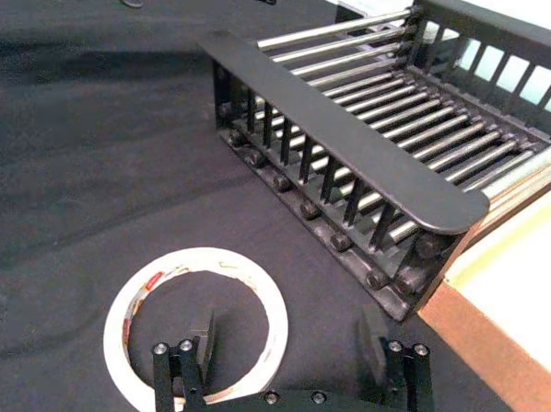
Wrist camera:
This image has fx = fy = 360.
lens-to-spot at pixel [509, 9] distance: 0.39 metres.
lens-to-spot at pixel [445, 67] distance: 0.37 metres.
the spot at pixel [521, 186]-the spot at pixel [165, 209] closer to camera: The spot at pixel [521, 186].
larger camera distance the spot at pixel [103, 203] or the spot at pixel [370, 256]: The spot at pixel [103, 203].
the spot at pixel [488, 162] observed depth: 0.30 metres.
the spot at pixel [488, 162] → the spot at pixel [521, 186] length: 0.13 metres.
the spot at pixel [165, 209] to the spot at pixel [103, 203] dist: 0.05 metres.
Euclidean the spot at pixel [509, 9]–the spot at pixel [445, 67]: 0.10 metres.
